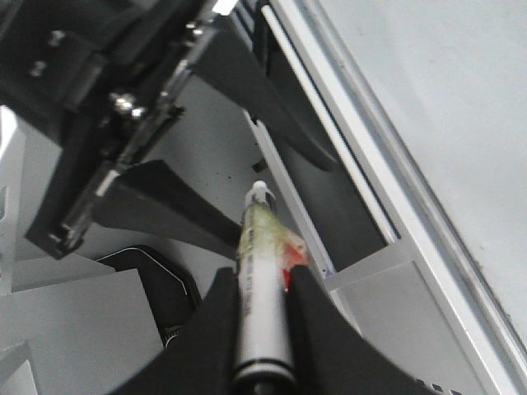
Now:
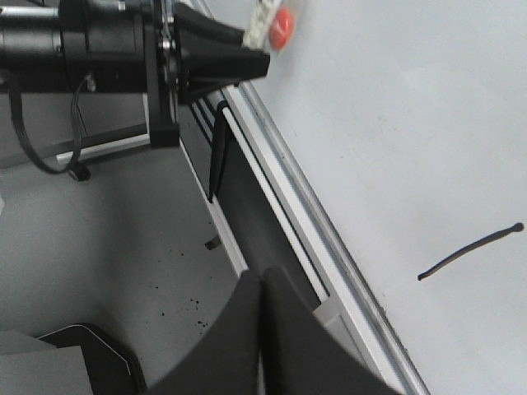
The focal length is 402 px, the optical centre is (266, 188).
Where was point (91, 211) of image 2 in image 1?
hidden
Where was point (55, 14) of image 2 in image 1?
out of view
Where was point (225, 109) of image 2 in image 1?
[265, 8]
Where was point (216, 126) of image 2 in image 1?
[256, 31]
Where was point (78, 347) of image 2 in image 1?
[135, 270]
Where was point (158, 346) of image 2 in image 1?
[212, 267]
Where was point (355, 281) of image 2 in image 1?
[439, 227]
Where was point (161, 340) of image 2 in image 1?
[214, 260]
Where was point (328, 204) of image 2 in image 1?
[406, 128]
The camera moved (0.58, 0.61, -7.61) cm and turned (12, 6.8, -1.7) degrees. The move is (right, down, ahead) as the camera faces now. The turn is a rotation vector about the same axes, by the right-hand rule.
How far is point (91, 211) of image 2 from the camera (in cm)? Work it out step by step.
Same point in image 1: hidden, so can't triangulate
Estimated depth ≈ 124.7 cm
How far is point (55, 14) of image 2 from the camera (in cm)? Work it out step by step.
Same point in image 1: out of view, so can't triangulate
Estimated depth ≈ 25.3 cm
